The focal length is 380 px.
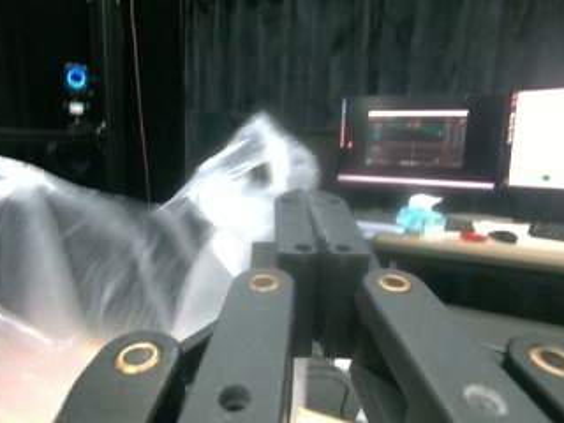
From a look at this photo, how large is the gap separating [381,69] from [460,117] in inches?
23.08

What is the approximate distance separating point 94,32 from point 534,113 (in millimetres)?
1553

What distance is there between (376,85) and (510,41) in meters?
0.568

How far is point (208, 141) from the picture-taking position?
4.971 ft

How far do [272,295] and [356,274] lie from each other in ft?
0.069

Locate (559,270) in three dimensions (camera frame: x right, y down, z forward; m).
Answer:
(0.693, 0.148, 0.960)

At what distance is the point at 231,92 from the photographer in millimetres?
2178

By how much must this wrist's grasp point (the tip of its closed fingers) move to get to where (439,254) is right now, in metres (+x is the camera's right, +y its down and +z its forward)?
(0.425, 0.110, 0.942)

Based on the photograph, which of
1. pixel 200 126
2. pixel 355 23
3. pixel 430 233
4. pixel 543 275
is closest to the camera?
pixel 543 275

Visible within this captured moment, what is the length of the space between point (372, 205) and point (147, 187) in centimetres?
98.6

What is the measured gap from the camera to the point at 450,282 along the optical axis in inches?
67.50

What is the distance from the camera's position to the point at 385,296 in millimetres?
69

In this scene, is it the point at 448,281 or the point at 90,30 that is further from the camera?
the point at 448,281

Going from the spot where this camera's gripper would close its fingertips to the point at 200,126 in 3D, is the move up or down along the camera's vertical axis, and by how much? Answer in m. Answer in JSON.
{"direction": "up", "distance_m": 0.343}

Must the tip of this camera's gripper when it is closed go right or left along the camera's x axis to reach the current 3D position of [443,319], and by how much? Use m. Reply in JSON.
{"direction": "right", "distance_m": 0.020}

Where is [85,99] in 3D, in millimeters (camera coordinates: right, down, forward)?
(-715, -407, 1372)

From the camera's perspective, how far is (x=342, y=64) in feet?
6.256

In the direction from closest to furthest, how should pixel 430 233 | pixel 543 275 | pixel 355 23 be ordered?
pixel 543 275 → pixel 430 233 → pixel 355 23

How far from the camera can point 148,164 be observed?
1484 mm

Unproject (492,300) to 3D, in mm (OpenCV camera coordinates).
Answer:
(928, 393, 1694)

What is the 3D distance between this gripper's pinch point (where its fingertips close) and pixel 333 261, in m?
0.033

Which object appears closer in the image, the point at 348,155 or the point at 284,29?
the point at 348,155

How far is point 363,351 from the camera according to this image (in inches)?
3.06

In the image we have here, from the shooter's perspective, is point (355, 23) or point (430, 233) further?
point (355, 23)

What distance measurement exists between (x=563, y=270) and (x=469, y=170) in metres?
0.532

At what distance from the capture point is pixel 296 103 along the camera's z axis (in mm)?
2024

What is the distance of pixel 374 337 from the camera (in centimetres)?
6.8
